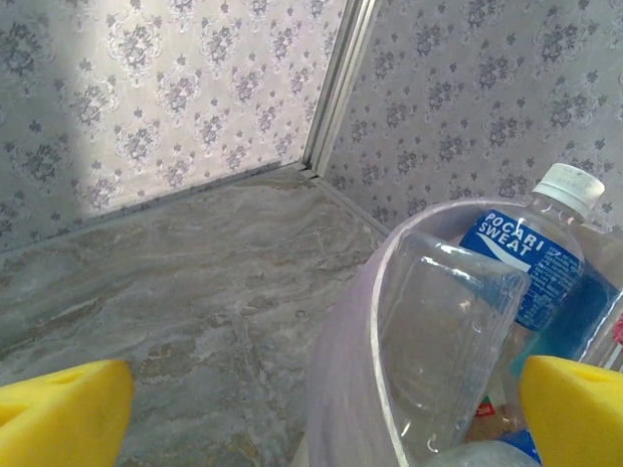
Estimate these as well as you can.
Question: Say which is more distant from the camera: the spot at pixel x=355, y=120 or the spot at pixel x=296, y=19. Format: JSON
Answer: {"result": "spot at pixel x=355, y=120"}

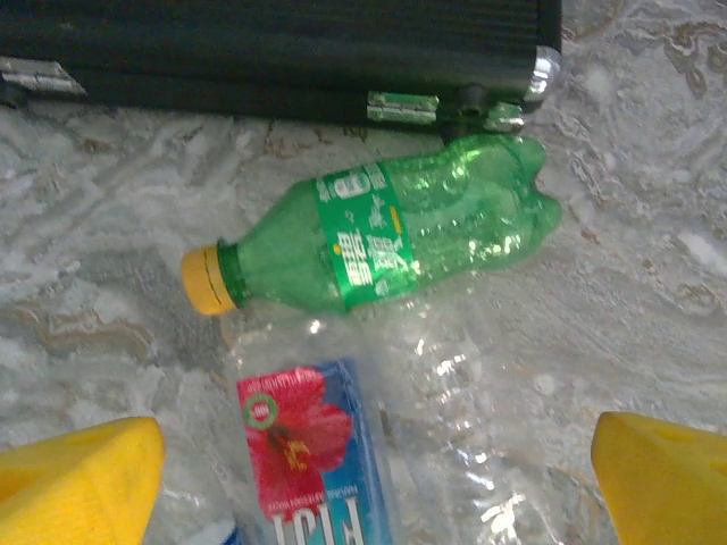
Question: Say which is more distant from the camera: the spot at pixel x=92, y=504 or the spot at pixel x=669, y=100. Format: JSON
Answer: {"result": "spot at pixel x=669, y=100"}

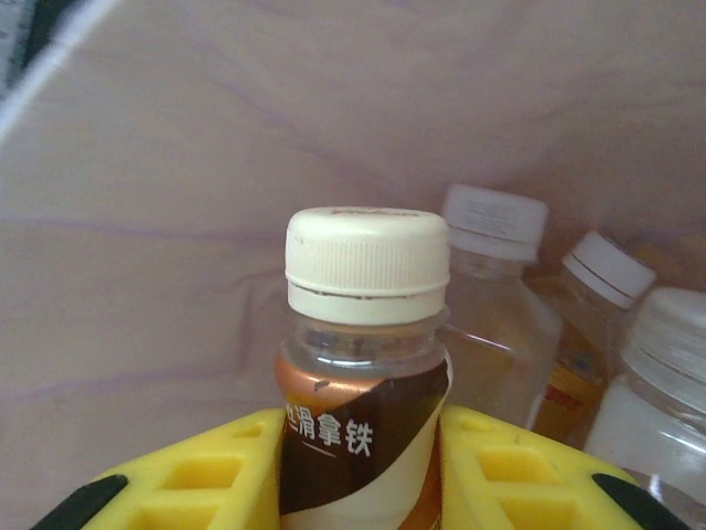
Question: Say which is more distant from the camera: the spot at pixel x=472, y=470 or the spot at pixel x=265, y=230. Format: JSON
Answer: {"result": "spot at pixel x=265, y=230"}

